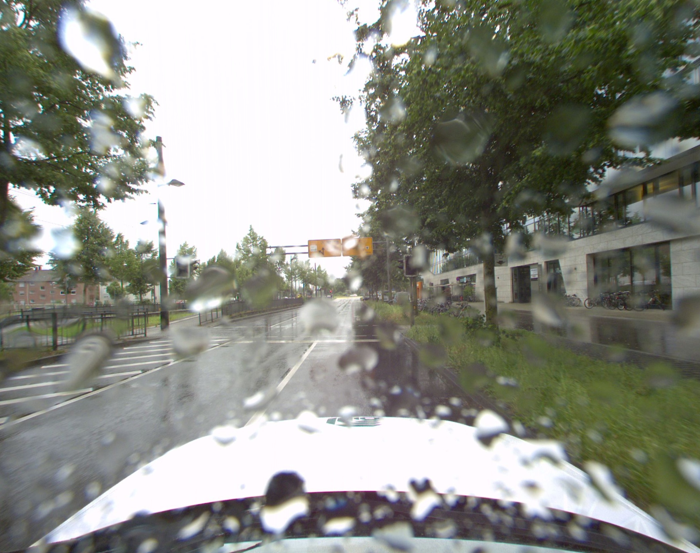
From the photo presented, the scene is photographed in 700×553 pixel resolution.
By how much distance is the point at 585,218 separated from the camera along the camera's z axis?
23.2 m

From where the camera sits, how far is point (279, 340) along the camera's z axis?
1074 centimetres

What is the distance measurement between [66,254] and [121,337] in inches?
1298

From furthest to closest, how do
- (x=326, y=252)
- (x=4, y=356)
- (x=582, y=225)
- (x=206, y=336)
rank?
(x=326, y=252) → (x=582, y=225) → (x=206, y=336) → (x=4, y=356)

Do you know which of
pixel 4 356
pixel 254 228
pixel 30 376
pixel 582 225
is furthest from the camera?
pixel 254 228

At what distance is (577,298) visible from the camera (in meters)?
23.6

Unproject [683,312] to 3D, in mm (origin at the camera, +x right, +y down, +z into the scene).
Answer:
(15179, 1638, 14801)

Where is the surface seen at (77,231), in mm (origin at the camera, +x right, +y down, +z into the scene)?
(-31179, -5043, 37160)

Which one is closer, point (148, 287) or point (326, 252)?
point (326, 252)

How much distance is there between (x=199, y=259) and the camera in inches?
1489

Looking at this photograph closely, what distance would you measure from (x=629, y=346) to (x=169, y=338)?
14.4 m

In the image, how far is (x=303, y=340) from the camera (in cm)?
1076

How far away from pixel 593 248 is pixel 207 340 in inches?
959

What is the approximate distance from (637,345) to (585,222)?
18546 mm

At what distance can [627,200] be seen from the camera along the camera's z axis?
19887mm

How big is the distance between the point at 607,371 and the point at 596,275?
22485mm

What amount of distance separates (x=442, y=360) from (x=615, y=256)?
23123mm

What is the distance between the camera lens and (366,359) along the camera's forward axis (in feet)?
104

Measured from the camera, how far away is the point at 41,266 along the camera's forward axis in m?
29.1

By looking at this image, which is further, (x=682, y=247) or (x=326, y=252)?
(x=326, y=252)

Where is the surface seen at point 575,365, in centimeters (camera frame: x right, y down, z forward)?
(384, 150, 548)

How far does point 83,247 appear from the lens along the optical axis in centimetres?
3642

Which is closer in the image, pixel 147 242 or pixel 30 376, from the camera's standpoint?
pixel 30 376
